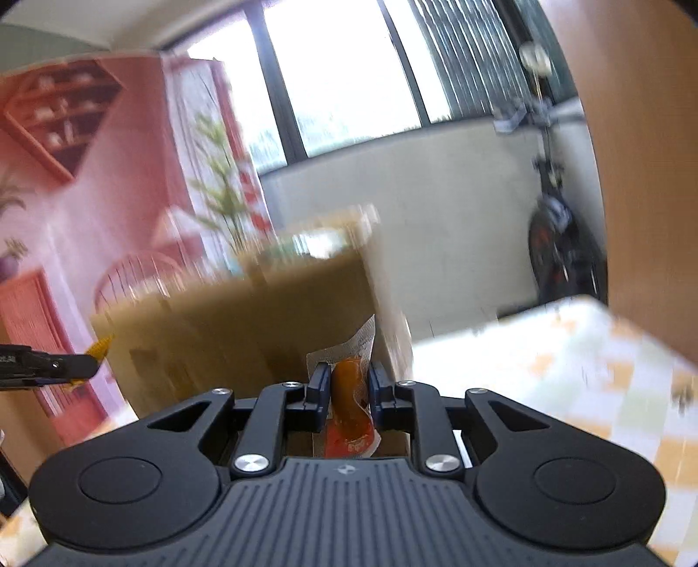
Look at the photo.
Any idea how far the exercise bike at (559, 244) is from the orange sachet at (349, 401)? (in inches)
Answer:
41.6 in
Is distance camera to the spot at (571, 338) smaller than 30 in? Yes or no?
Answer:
yes
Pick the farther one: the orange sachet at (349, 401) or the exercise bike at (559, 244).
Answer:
the exercise bike
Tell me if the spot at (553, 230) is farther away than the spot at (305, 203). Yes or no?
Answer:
no
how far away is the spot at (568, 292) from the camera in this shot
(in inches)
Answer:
46.1 in
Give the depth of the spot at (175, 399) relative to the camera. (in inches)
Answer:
10.9 in
